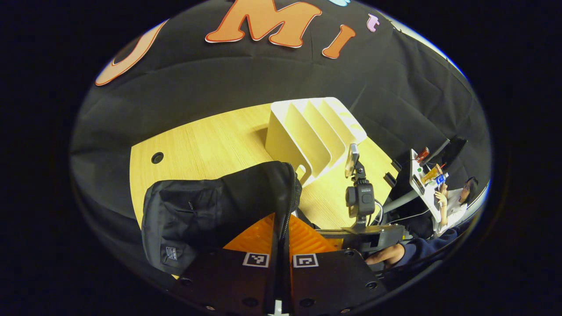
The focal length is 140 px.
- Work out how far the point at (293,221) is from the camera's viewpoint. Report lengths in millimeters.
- 119 millimeters
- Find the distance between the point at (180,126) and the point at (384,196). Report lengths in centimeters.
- 95.8 centimeters
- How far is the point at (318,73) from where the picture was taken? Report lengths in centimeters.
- 59.9 centimeters
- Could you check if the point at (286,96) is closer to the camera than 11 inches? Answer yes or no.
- No
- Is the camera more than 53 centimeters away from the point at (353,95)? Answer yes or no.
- Yes
